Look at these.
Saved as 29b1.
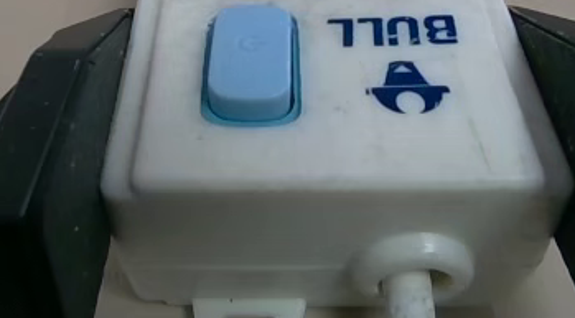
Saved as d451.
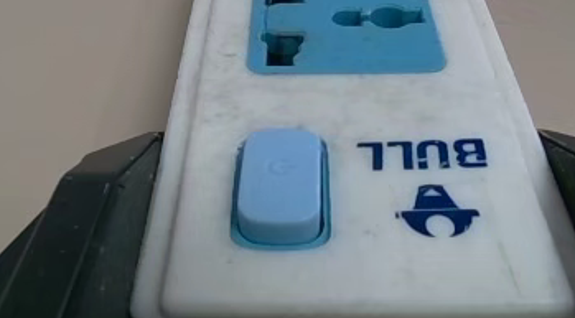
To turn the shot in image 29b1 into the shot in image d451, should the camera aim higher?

yes

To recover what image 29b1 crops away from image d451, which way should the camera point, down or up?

up

